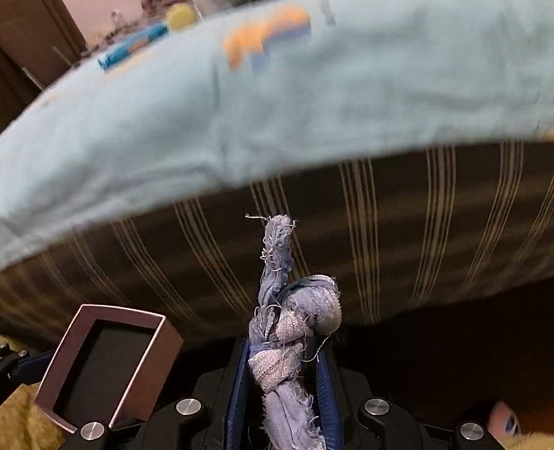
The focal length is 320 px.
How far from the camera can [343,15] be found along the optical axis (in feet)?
0.429

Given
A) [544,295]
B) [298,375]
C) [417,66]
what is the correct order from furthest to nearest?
1. [544,295]
2. [417,66]
3. [298,375]

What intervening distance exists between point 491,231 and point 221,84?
166 mm

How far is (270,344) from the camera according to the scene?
0.103 meters

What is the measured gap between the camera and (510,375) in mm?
356

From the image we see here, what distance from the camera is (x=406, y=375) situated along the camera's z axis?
0.393 m

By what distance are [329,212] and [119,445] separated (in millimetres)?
127

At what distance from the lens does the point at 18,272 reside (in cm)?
18.4

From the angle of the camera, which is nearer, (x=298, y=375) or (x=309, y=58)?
(x=298, y=375)

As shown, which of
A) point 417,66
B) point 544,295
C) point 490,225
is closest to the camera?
point 417,66

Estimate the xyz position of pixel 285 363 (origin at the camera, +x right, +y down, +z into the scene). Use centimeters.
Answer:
(0.3, 4.5, 9.6)

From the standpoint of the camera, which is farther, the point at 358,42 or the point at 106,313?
the point at 106,313

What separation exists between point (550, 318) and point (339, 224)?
511 millimetres

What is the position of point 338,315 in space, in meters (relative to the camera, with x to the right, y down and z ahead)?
(0.021, 0.031, 0.106)

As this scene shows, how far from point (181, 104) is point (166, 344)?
0.121 metres

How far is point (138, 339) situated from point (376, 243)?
0.467ft

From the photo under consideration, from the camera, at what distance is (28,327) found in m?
0.237

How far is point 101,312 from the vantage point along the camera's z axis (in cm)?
17.3

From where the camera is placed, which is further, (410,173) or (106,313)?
(106,313)

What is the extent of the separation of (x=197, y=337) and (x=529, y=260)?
0.273 meters

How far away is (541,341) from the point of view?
0.364m

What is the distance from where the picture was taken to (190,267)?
0.174 metres

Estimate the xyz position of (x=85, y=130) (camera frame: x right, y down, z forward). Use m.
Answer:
(-0.113, -0.061, 0.160)
